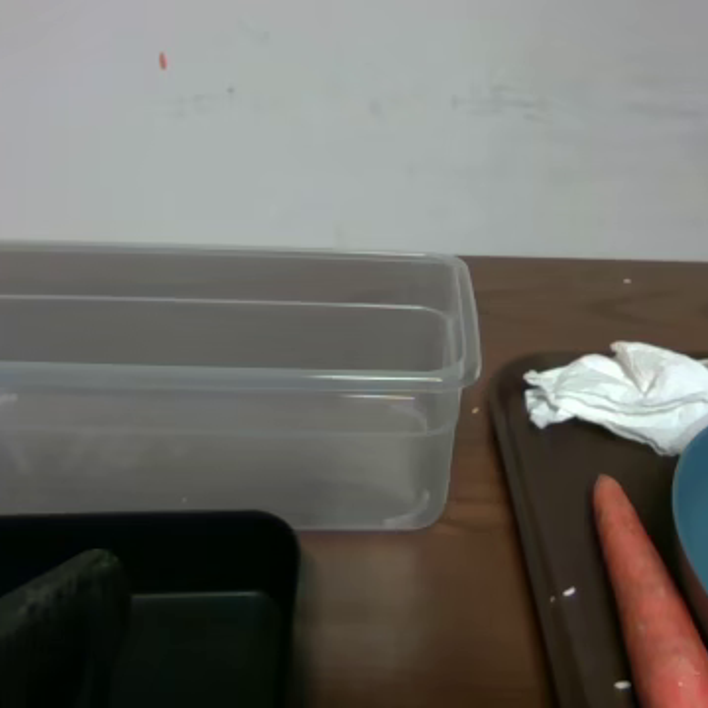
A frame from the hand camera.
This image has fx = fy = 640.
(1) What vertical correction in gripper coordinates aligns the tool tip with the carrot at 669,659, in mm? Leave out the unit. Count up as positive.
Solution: -129
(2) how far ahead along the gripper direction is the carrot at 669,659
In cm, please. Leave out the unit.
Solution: 8.8
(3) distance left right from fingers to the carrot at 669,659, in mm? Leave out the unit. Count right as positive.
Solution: 87
